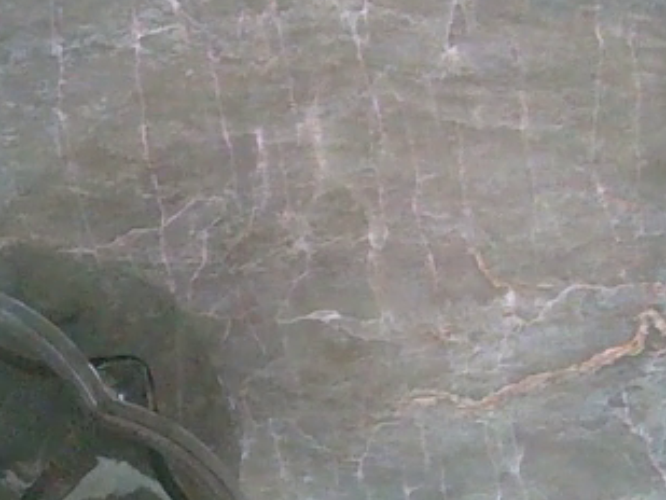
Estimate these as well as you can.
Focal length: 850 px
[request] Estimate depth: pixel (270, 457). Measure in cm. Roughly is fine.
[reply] Approximately 20 centimetres
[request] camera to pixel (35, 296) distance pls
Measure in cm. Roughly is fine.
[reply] Approximately 19 centimetres
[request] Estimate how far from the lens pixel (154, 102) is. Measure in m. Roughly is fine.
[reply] Approximately 0.19 metres
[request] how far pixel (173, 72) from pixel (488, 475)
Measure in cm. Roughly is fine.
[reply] Approximately 12 centimetres
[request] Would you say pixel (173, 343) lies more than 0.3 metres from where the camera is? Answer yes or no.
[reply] No
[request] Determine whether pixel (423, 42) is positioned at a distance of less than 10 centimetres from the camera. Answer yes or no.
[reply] No
